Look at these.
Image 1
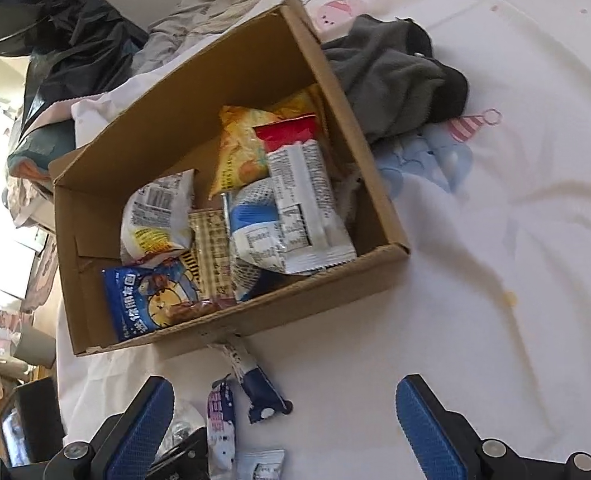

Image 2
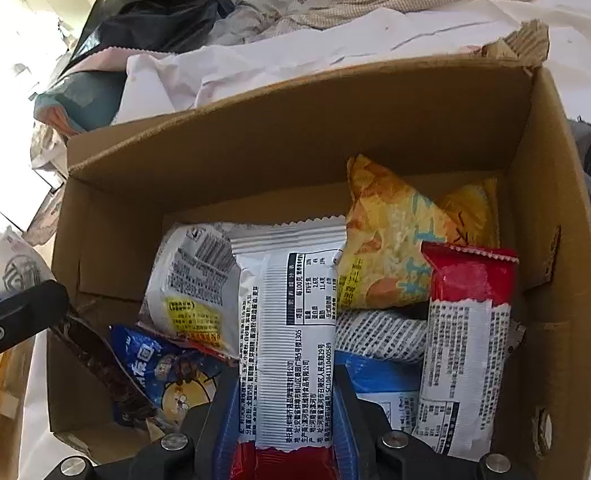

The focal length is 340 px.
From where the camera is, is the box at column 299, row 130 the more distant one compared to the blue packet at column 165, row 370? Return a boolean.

False

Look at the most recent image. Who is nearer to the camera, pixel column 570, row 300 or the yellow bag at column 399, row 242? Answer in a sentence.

Of the two, pixel column 570, row 300 and the yellow bag at column 399, row 242, the one nearest the camera is pixel column 570, row 300.

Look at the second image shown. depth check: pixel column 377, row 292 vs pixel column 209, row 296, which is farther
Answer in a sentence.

Given pixel column 377, row 292 and pixel column 209, row 296, the farther one from the lens is pixel column 209, row 296.

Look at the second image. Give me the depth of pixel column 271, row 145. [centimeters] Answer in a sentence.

From where the picture was taken, pixel column 271, row 145 is about 18.8 cm away.

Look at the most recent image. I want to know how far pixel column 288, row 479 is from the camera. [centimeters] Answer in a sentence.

Measured from the camera, pixel column 288, row 479 is 9.0 cm away.

